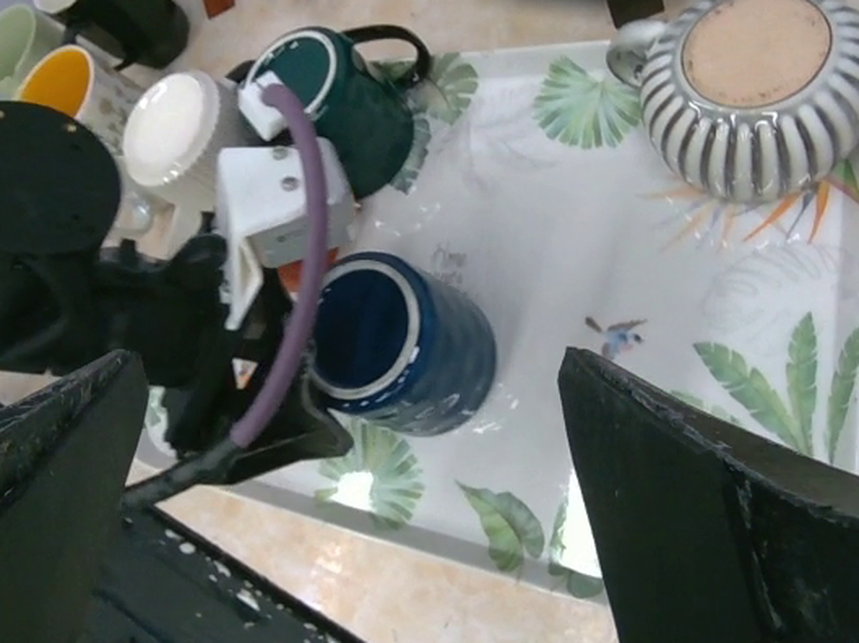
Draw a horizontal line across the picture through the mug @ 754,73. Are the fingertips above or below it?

Below.

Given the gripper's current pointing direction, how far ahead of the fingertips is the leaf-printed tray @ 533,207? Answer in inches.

8.5 inches.

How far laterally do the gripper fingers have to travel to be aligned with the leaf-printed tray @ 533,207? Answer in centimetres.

Right by 10.2 centimetres.

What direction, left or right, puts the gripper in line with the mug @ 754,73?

Right.

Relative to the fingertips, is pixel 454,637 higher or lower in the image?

Lower.

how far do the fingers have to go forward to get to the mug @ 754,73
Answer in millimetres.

179 millimetres.

